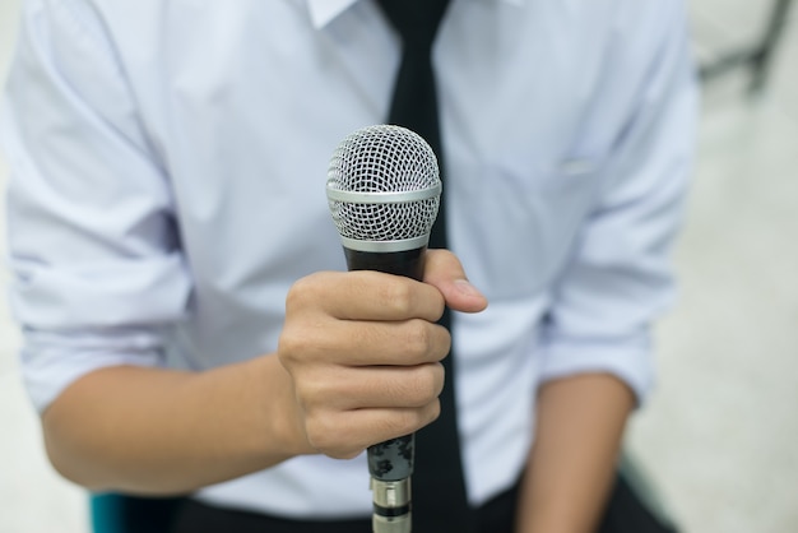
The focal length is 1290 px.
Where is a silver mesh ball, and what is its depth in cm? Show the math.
Location: (384, 175)
Edges: (383, 125), (384, 240)
Size in the image = √((384 − 383)² + (240 − 125)²) = 115 px
Physical size ≈ 5.2 cm
Depth = focal length × physical size / size in the image = 1290 × 5.2 / 115 = 58.3 cm
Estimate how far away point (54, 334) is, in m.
0.80
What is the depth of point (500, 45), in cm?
81.9
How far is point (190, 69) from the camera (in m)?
0.77
